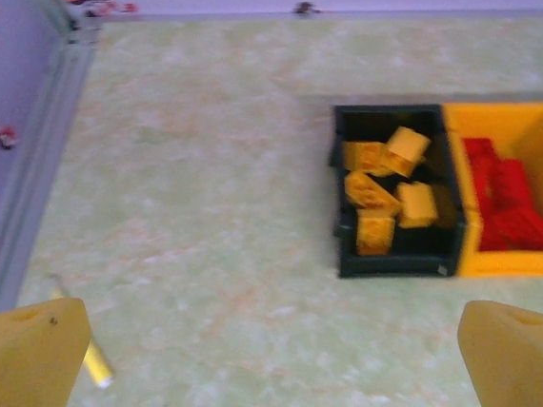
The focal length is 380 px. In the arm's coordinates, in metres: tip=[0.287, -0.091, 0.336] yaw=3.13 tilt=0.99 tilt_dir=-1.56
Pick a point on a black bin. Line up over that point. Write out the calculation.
Black bin: at (396, 264)
Spot straight below the gripper: (280, 351)
Error right in the image ≈ 0.117 m
Error up in the image ≈ 0.080 m
Image right, in the arm's axes = (cos(yaw), sin(yaw)) = (cos(3.13), sin(3.13)) = (-1.000, 0.012)
Image up, in the arm's axes = (-sin(yaw), cos(yaw)) = (-0.012, -1.000)
Move = error right · image right + error up · image up = 0.117 · (-1.000, 0.012) + 0.080 · (-0.012, -1.000) = (-0.118, -0.079) m
Goal = tip + move = (0.287, -0.091) + (-0.118, -0.079) = (0.169, -0.170) m
Length of the move = √((-0.118)² + (-0.079)²) = 0.142 m
Lined up to begin with (within 0.02 m)? 0.142 ≥ 0.02, so no
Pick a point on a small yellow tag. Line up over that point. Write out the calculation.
Small yellow tag: at (97, 364)
Spot straight below the gripper: (280, 351)
Error right in the image ≈ -0.186 m
Error up in the image ≈ -0.016 m
Image right, in the arm's axes = (cos(yaw), sin(yaw)) = (cos(3.13), sin(3.13)) = (-1.000, 0.012)
Image up, in the arm's axes = (-sin(yaw), cos(yaw)) = (-0.012, -1.000)
Move = error right · image right + error up · image up = -0.186 · (-1.000, 0.012) + (-0.016) · (-0.012, -1.000) = (0.186, 0.014) m
Goal = tip + move = (0.287, -0.091) + (0.186, 0.014) = (0.473, -0.077) m
Length of the move = √(0.186² + 0.014²) = 0.187 m
Lined up to begin with (within 0.02 m)? 0.187 ≥ 0.02, so no
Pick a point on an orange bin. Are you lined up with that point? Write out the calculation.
Orange bin: at (497, 111)
Spot straight below the gripper: (280, 351)
Error right in the image ≈ 0.236 m
Error up in the image ≈ 0.237 m
Image right, in the arm's axes = (cos(yaw), sin(yaw)) = (cos(3.13), sin(3.13)) = (-1.000, 0.012)
Image up, in the arm's axes = (-sin(yaw), cos(yaw)) = (-0.012, -1.000)
Move = error right · image right + error up · image up = 0.236 · (-1.000, 0.012) + 0.237 · (-0.012, -1.000) = (-0.239, -0.234) m
Goal = tip + move = (0.287, -0.091) + (-0.239, -0.234) = (0.048, -0.325) m
Length of the move = √((-0.239)² + (-0.234)²) = 0.334 m
Lined up (within 0.02 m)? 0.334 ≥ 0.02, so no
